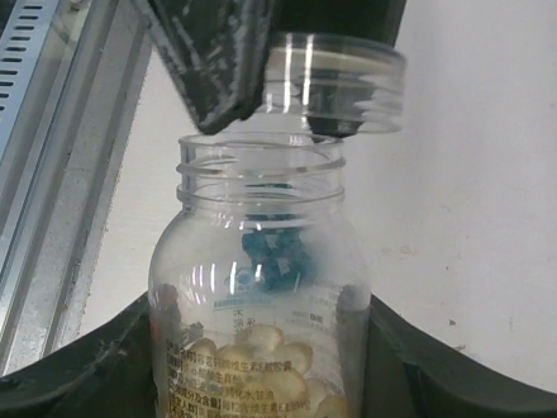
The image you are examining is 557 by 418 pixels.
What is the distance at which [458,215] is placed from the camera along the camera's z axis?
33.4cm

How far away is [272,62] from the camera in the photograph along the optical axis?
3.38 inches

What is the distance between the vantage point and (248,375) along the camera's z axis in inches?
3.75

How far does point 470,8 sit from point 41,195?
1.186 ft

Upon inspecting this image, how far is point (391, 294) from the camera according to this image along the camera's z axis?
1.023 feet

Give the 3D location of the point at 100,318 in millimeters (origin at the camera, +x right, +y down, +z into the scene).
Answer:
(-113, 69, 305)

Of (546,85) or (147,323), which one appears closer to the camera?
(147,323)

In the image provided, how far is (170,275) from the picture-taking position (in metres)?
0.102

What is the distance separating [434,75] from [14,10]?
0.347 metres

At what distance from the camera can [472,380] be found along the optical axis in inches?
3.07

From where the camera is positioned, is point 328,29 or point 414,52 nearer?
point 328,29

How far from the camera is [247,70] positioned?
0.273ft

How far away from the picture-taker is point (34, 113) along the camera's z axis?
1.217 feet

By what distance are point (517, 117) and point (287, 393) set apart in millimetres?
335

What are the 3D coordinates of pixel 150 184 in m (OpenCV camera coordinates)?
(-0.090, -0.017, 0.342)

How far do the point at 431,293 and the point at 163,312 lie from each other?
0.799 feet

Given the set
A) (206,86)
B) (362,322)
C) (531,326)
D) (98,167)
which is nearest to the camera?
(206,86)

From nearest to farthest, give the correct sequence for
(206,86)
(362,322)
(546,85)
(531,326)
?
(206,86) < (362,322) < (531,326) < (546,85)

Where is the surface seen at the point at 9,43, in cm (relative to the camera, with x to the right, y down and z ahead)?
(-21.8, -13.4, 39.9)

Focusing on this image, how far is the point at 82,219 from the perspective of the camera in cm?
33.5

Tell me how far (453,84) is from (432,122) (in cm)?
3.9

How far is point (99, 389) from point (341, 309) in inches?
1.95

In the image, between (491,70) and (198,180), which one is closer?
(198,180)
